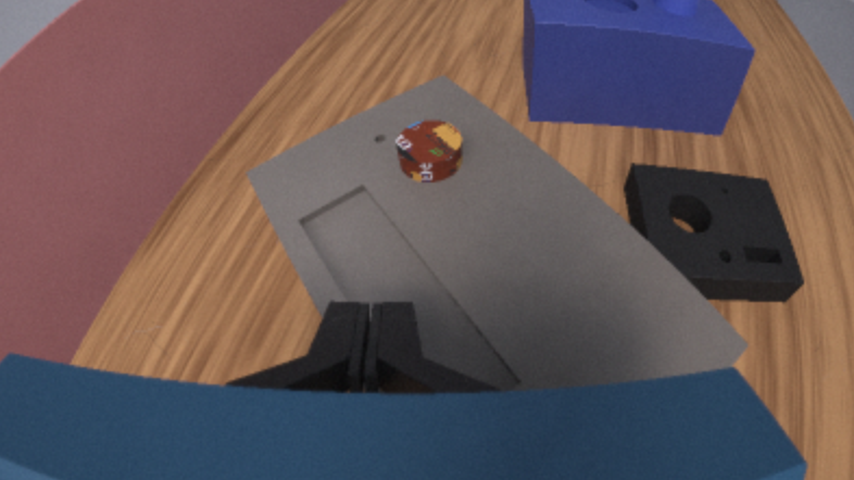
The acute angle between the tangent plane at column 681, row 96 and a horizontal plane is 90 degrees.
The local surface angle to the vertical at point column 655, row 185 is 90 degrees.
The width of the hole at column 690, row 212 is 2.6 cm.
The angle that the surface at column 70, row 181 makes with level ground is 90 degrees.
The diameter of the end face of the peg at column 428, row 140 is 2.7 cm.
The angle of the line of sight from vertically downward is 36 degrees.
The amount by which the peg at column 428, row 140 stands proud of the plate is 1.1 cm.
